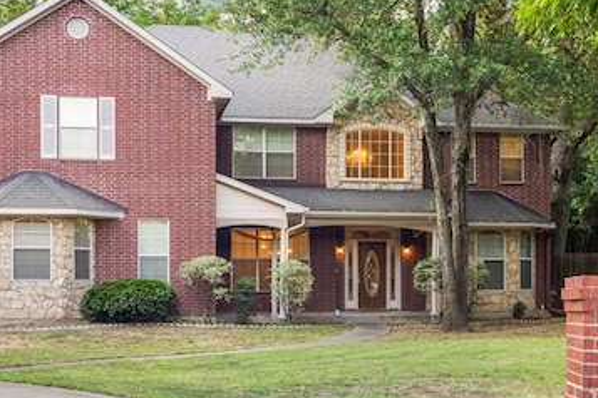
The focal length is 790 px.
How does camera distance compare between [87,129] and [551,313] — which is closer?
[87,129]

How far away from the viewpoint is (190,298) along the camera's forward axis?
2014 centimetres

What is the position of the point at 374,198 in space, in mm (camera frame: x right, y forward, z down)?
(2172, 22855, -12)

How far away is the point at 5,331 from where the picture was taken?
54.5 ft

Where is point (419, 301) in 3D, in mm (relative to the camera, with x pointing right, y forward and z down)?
(3649, 23761, 3116)

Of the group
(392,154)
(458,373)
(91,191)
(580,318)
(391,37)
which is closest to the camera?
(580,318)

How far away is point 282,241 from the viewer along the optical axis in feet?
67.5

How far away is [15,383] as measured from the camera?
10363 mm

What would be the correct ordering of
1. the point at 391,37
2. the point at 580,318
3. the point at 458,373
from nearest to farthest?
the point at 580,318, the point at 458,373, the point at 391,37

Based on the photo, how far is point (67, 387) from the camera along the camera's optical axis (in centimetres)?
982

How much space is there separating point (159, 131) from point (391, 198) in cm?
688

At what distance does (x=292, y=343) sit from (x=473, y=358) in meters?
4.90

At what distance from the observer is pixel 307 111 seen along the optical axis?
23.3 meters

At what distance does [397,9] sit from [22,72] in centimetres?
937

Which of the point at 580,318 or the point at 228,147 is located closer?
the point at 580,318

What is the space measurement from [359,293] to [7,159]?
34.3ft

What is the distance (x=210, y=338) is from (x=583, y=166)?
68.4 ft

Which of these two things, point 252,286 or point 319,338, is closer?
point 319,338

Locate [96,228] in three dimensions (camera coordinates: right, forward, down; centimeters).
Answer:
(-504, 1990, 74)

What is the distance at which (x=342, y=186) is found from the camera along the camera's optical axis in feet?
76.8

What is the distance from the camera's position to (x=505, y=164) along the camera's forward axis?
24.4m

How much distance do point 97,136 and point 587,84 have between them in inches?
467

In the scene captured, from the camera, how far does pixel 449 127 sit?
74.9 ft
